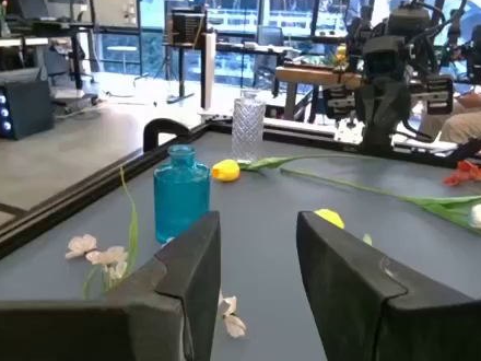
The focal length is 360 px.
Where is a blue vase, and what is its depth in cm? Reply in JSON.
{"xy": [183, 175], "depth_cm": 36.8}
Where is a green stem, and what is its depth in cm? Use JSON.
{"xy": [284, 170], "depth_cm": 61.4}
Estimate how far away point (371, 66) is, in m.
0.53
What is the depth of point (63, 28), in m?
3.75
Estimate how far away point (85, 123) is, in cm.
373.4
